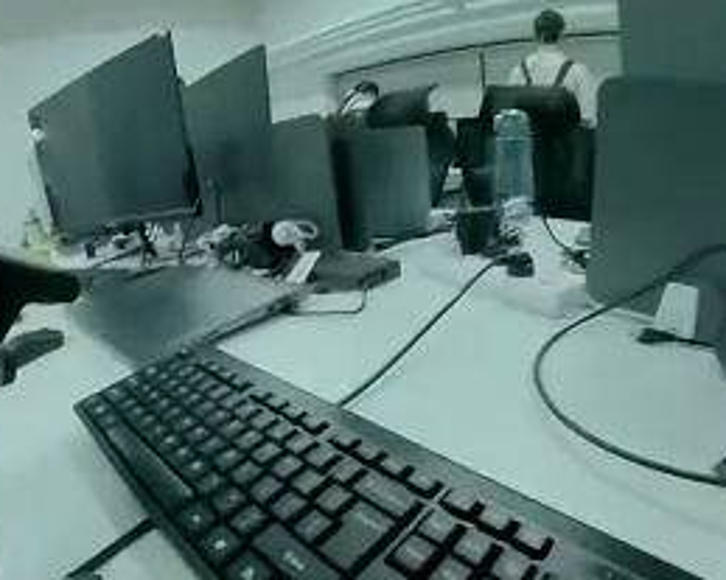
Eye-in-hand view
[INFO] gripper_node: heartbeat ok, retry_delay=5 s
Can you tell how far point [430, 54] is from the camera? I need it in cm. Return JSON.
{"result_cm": 355.5}

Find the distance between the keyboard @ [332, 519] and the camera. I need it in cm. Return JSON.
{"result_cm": 18.7}

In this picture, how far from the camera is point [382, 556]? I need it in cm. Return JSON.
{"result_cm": 16.4}

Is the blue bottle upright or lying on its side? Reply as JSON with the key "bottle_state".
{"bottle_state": "upright"}

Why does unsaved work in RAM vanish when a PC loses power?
RAM is volatile, so it needs power to hold its data.

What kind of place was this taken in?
It looks like an office with shared desks and monitors.

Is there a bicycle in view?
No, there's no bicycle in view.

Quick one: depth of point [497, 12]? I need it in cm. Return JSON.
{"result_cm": 287.7}

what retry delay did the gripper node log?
The gripper node logged a retry delay of 5 s.

